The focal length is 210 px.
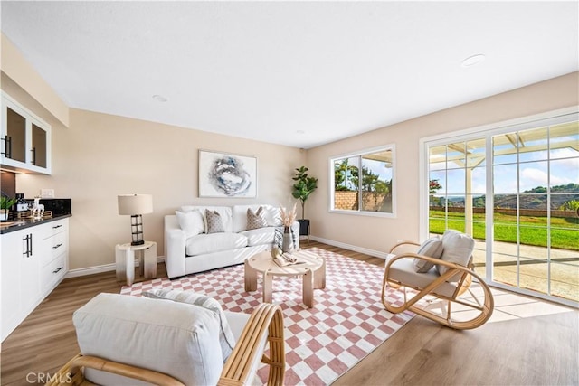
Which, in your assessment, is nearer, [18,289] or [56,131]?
[18,289]

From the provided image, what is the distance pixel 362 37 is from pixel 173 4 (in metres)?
1.39

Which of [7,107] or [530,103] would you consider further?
[530,103]

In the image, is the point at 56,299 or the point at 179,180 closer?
the point at 56,299

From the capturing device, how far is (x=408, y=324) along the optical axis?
1930 millimetres

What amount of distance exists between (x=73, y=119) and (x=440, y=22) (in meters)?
4.44

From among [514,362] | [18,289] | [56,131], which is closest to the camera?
[514,362]

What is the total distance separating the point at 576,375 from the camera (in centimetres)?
139

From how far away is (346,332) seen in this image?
1.82 meters

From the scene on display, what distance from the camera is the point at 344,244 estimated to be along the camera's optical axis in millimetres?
4547

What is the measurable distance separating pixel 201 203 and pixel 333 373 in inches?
136

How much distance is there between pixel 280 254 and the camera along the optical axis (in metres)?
2.52

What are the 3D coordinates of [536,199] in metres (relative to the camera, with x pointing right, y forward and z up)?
(2.85, 2.45, -0.07)

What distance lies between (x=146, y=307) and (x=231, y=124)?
3453 millimetres

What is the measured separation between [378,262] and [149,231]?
3.89 metres

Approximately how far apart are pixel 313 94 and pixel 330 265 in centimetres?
258

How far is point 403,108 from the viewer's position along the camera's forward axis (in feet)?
10.1

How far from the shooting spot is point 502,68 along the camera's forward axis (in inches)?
82.7

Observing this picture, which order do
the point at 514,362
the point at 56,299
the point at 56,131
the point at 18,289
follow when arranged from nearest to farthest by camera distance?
the point at 514,362 < the point at 18,289 < the point at 56,299 < the point at 56,131

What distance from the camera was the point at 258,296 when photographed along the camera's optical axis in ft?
8.09

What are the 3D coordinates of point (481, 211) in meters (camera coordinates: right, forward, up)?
(2.55, 2.81, -0.25)

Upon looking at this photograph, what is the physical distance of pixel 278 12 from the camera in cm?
147

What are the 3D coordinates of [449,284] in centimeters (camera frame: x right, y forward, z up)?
(141, 188, -81)
